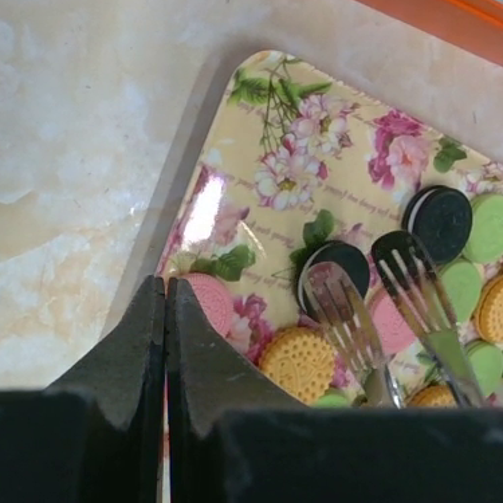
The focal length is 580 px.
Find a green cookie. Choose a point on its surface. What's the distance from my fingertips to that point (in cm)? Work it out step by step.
Where the fingertips would meet: at (166, 288), depth ≈ 14.9 cm
Green cookie: at (494, 212), depth ≈ 36.0 cm
Ahead = object depth - fingertip depth = 36.0 - 14.9 = 21.1 cm
Right of the fingertips ≈ 20.5 cm
Down from the fingertips ≈ -2.0 cm
Total distance = √(ahead² + right² + down²) = √(21.1² + 20.5² + (-2.0)²) = 29.5 cm
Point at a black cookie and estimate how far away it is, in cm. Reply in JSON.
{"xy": [439, 212], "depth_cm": 33.6}
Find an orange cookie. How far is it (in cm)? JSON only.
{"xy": [297, 361], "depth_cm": 31.8}
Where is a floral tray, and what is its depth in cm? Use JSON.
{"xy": [313, 149], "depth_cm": 30.6}
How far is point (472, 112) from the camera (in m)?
0.349
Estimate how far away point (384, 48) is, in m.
0.313
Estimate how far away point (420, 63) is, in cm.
32.6
